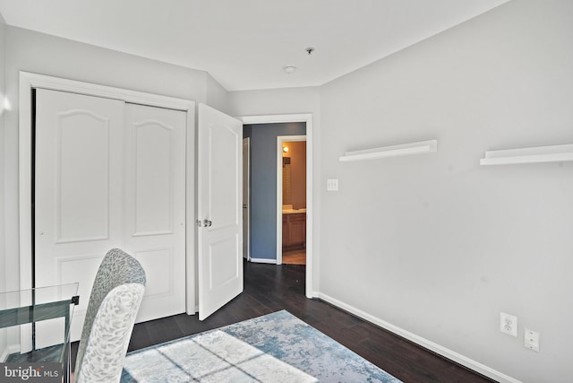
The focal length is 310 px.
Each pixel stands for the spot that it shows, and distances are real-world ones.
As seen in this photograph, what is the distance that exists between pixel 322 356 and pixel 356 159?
1722 mm

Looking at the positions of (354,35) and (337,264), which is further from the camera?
(337,264)

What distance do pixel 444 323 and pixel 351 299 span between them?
98 centimetres

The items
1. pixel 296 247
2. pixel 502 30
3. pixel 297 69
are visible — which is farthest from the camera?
pixel 296 247

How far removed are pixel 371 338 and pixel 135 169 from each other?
253 centimetres

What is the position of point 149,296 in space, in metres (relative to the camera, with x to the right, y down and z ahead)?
(-1.28, 0.99, 2.88)

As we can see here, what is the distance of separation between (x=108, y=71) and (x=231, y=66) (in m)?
1.07

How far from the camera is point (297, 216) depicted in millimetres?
5992

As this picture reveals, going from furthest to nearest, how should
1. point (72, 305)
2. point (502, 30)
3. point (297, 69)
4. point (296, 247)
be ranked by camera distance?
1. point (296, 247)
2. point (297, 69)
3. point (502, 30)
4. point (72, 305)

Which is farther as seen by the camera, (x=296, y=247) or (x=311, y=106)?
(x=296, y=247)

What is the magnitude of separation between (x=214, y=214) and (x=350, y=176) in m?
1.44

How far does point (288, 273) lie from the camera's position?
4.58 m

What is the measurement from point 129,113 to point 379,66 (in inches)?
90.8

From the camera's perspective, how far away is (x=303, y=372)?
2080mm

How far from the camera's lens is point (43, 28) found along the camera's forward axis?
7.50ft

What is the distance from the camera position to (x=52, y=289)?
1.49 m

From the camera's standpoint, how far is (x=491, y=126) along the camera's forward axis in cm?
204

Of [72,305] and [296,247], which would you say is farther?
[296,247]

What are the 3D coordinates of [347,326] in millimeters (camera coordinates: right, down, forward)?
(563, 1232, 2811)

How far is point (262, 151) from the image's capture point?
17.2 feet

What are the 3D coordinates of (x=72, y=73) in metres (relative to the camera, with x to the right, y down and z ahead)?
(-1.73, -0.96, 2.48)

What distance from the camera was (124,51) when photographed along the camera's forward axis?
8.78ft

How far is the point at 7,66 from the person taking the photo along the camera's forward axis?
224 centimetres
